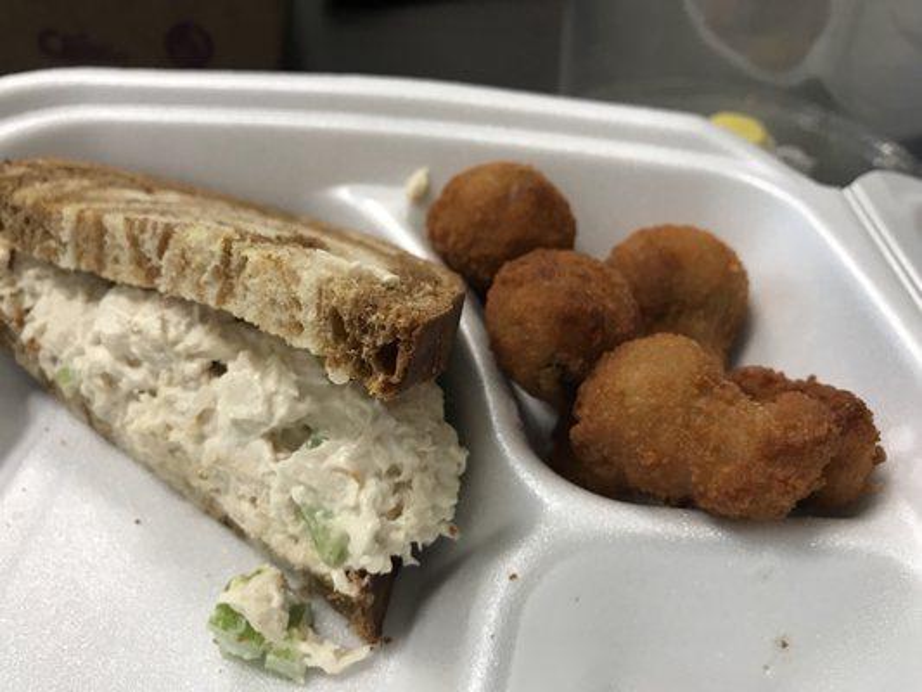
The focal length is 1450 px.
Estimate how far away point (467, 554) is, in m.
0.278
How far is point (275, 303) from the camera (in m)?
0.261
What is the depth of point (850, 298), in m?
0.296
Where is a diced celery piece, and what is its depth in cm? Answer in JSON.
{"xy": [326, 535], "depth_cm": 26.7}
